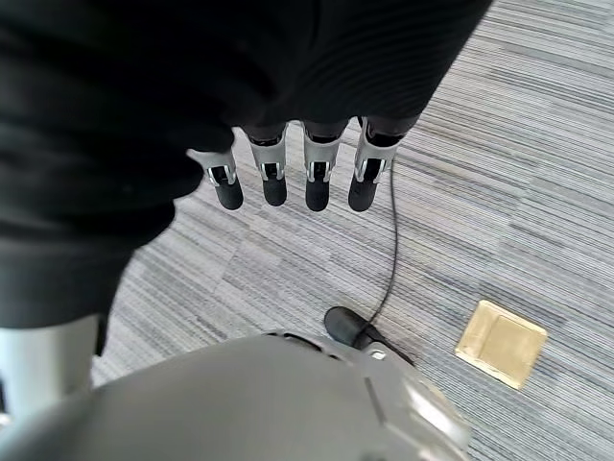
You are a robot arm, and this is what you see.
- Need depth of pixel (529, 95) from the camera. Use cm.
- about 56.8 cm
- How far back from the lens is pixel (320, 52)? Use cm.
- about 7.0 cm
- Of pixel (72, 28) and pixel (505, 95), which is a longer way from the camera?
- pixel (505, 95)
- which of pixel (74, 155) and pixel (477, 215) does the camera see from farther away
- pixel (477, 215)
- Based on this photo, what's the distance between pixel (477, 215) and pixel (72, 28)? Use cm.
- about 62.9 cm
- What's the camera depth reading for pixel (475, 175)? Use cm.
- about 56.7 cm
